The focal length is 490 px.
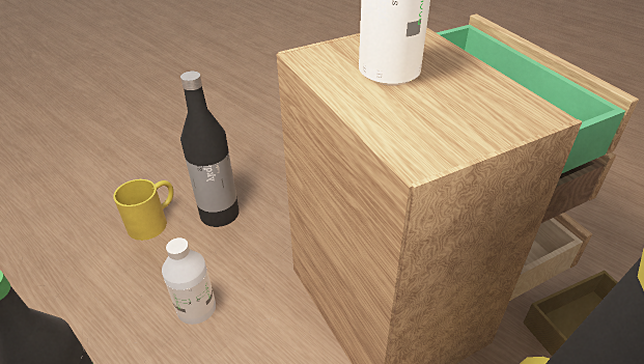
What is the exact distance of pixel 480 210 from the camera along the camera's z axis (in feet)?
1.571

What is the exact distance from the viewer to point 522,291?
0.701 metres

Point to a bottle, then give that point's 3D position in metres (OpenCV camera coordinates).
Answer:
(207, 158), at (-0.192, -0.040, 0.830)

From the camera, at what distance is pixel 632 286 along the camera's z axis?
34.4cm

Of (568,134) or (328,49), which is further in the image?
(328,49)

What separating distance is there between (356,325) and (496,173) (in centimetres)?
30.0

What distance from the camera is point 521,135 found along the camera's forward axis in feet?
1.501

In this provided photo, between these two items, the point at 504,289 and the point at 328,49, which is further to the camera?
the point at 504,289

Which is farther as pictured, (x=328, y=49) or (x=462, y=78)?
(x=328, y=49)

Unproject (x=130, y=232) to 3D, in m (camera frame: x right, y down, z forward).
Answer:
(-0.352, 0.094, 0.909)

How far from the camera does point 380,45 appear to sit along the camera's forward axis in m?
0.497

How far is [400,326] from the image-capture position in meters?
0.548

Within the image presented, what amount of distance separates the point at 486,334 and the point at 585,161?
301 mm

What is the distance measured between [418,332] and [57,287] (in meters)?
0.616

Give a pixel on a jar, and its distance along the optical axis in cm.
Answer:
[394,14], 47.1 cm

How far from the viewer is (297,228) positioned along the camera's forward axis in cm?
75.2

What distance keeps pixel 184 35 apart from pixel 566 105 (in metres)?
1.295

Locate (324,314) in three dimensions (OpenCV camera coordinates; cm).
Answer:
(0.4, 21.1, 77.2)

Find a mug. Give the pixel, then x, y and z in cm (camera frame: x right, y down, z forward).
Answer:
(145, 214), at (-31.3, 5.7, 87.9)

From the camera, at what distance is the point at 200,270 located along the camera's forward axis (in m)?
0.723
